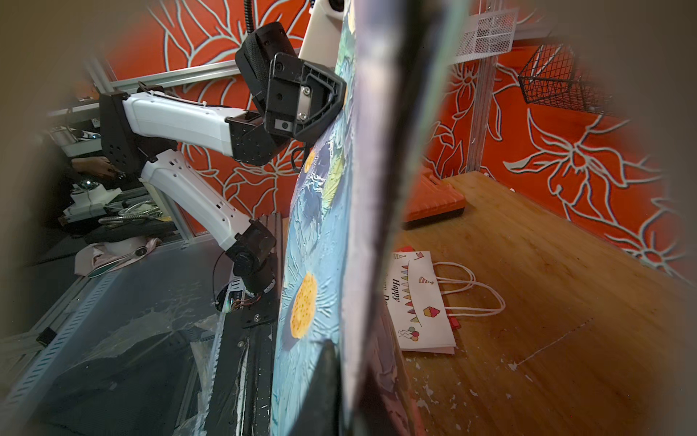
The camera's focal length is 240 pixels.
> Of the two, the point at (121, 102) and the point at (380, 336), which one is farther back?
the point at (121, 102)
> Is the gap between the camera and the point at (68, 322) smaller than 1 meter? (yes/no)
yes
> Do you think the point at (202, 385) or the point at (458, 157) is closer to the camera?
the point at (202, 385)
